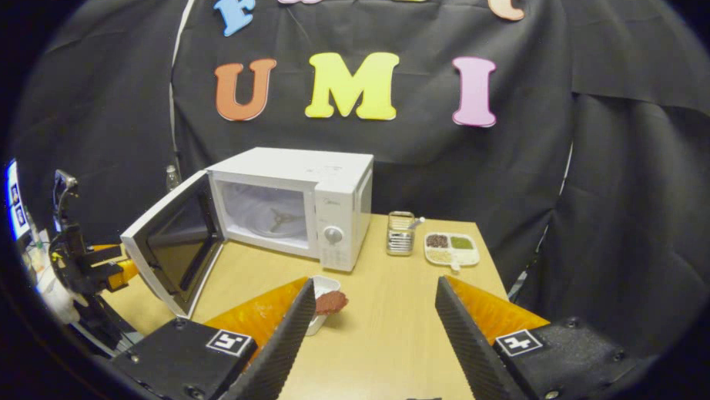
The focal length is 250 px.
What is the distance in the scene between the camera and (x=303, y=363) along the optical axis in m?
0.347

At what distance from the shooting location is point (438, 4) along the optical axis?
0.633 meters

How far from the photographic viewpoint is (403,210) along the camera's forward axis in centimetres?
101.4

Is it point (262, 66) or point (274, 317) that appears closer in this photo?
point (274, 317)

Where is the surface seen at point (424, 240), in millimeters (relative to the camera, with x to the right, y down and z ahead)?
(219, 146, 753)

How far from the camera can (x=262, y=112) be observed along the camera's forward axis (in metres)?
0.964

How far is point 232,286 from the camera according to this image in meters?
0.523

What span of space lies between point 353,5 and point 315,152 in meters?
0.737

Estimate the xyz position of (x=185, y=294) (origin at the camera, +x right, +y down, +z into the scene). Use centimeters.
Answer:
(-37.6, 24.3, 40.9)

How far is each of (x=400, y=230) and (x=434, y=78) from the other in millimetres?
647

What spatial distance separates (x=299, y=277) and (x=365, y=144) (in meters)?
0.618

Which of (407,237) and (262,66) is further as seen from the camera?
(262,66)

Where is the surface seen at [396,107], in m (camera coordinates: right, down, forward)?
(0.154, -0.399, 0.872)

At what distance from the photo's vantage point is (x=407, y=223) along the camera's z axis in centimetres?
71.9

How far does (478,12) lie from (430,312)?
1172 millimetres

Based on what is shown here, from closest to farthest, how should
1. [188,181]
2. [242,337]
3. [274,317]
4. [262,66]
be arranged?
[242,337] → [274,317] → [188,181] → [262,66]

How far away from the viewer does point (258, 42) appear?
81.6 cm

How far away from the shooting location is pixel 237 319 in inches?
3.66

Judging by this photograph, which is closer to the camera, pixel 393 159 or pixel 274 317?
pixel 274 317

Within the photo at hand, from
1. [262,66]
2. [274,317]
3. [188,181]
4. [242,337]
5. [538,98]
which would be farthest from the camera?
[262,66]

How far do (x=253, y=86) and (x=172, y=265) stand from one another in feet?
2.916

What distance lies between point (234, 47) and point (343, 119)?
692mm

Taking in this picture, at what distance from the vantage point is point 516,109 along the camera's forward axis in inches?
29.11
